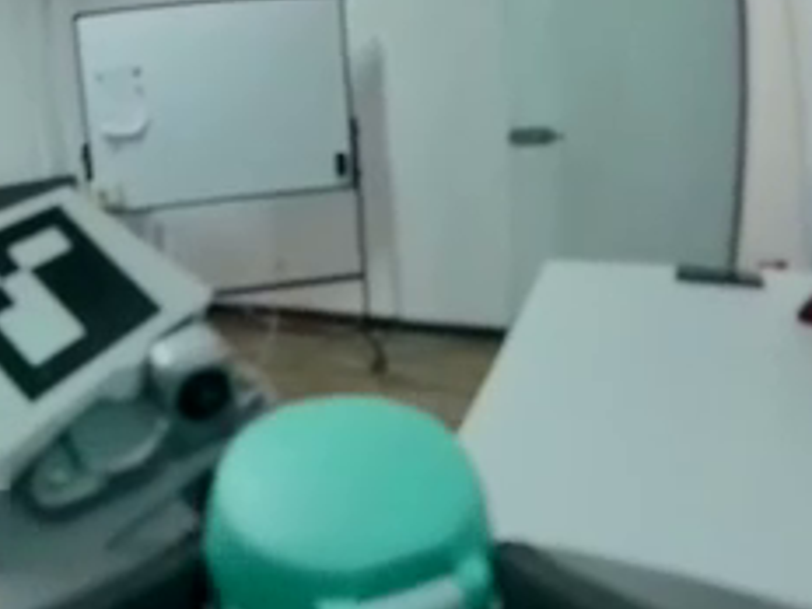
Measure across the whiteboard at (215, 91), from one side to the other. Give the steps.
Actual size ≈ 94.9 cm
Opposite edges: (207, 0), (226, 199)
Size in pixels = √((226 − 207)² + (199 − 0)²) = 200 px
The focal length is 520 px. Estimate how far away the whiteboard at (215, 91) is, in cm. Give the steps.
Depth = focal length × actual size ÷ size in pixels = 520 × 94.9 ÷ 200 = 246.7 cm
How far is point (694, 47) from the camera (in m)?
1.691
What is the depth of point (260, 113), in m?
2.394
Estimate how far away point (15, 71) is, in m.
3.129
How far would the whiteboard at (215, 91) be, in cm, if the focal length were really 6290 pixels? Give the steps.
Depth = focal length × actual size ÷ size in pixels = 6290 × 94.9 ÷ 200 = 2984.6 cm
